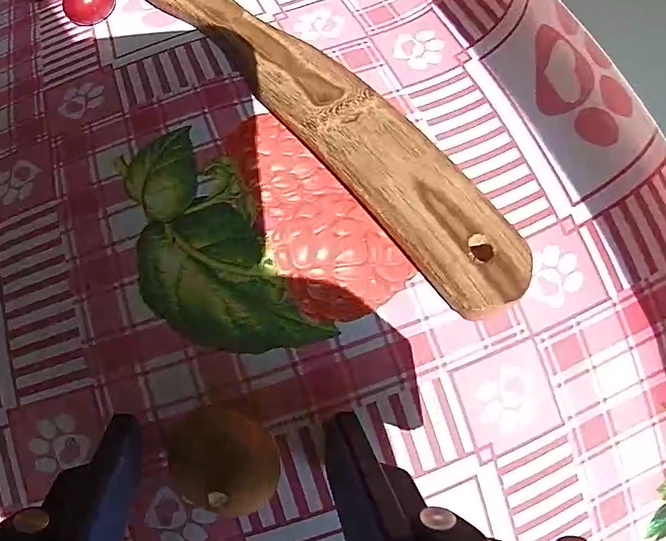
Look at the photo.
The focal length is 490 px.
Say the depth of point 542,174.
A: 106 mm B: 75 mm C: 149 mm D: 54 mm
C: 149 mm

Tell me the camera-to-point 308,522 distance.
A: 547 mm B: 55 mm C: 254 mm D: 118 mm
D: 118 mm

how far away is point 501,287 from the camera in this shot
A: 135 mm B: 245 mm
A: 135 mm

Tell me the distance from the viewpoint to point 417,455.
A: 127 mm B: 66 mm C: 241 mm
A: 127 mm

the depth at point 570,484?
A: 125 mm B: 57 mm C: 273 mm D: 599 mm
A: 125 mm

